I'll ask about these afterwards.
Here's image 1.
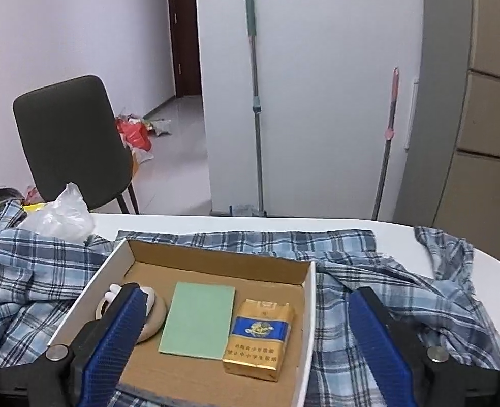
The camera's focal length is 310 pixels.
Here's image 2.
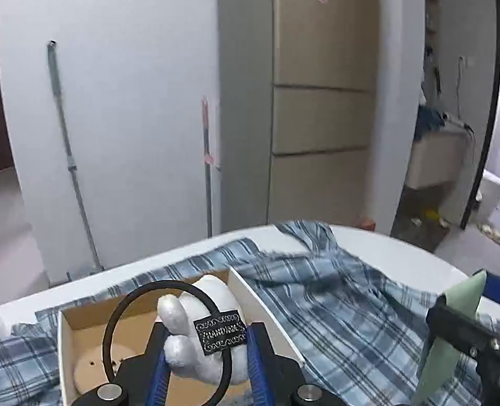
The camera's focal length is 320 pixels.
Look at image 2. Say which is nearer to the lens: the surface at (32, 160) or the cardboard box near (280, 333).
the cardboard box near (280, 333)

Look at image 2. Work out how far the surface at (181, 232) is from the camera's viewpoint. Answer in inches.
64.0 inches

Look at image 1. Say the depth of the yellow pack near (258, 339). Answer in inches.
11.0 inches

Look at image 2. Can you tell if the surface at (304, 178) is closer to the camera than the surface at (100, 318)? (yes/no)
no

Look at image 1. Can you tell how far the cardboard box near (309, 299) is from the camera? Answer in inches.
12.1 inches

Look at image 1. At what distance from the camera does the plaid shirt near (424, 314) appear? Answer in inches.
10.5 inches

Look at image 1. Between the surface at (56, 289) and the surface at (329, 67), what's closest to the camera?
the surface at (56, 289)

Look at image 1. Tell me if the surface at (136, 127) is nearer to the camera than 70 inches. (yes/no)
no

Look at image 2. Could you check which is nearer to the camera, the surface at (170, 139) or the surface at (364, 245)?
the surface at (364, 245)

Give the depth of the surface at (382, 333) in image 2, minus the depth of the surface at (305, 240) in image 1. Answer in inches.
-2.6 inches

